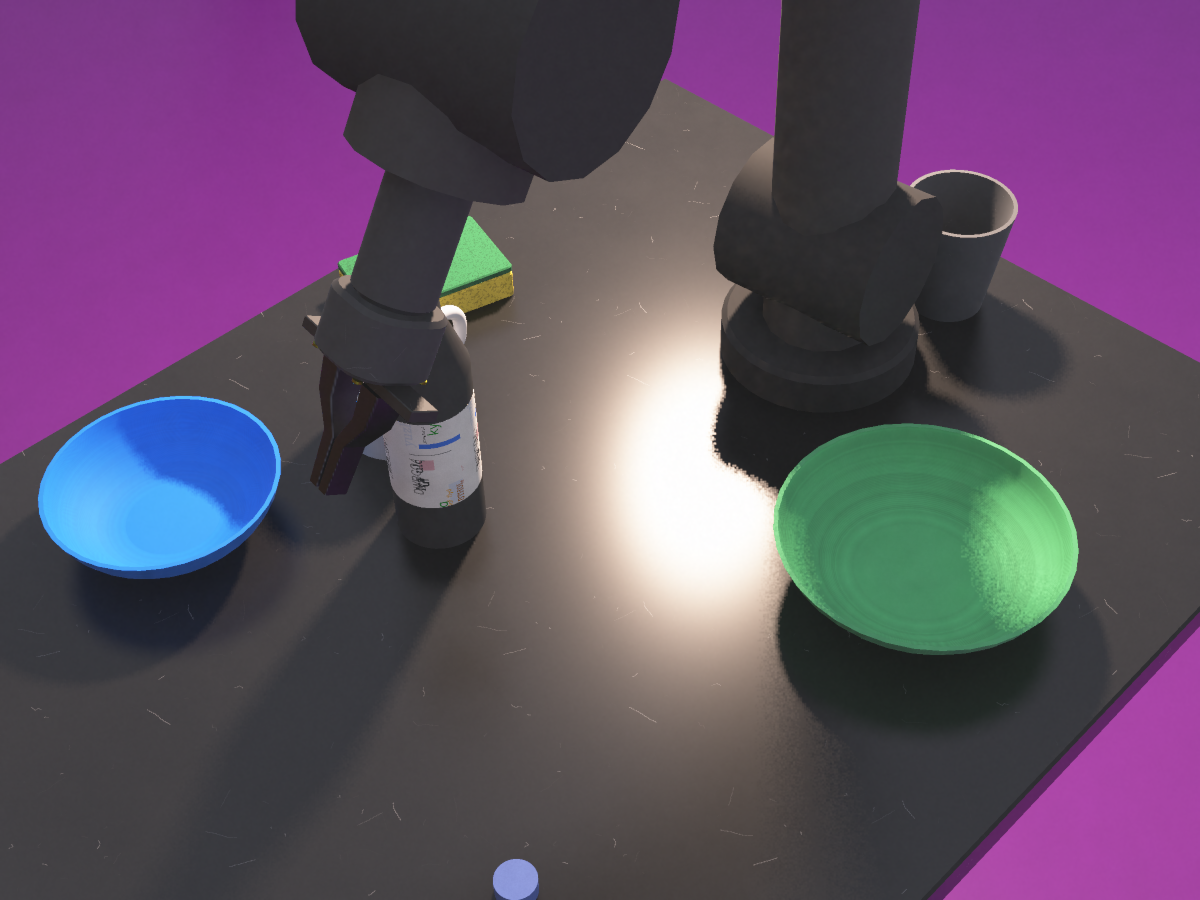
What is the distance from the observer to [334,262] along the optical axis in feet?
8.745

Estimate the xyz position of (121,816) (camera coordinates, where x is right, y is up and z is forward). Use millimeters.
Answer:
(-274, -210, 914)

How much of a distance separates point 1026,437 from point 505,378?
1.222 ft

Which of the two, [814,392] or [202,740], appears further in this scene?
[814,392]

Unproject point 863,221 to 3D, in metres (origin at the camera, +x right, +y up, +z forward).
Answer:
(0.172, 0.149, 1.043)

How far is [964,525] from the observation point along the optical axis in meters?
1.050

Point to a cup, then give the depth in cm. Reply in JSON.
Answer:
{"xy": [965, 255], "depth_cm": 114.0}

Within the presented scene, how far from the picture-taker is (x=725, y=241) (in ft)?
3.590

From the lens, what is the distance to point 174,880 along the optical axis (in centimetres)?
88.5

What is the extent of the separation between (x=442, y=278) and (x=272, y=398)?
0.480 m

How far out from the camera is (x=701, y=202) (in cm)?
130.6

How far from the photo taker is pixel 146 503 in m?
1.079

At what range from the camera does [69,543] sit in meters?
1.024

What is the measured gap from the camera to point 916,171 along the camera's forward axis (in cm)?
281.1

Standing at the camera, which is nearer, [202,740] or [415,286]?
[415,286]

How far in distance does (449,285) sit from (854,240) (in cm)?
31.7

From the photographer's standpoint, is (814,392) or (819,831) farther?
(814,392)

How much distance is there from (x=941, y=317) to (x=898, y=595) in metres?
0.274
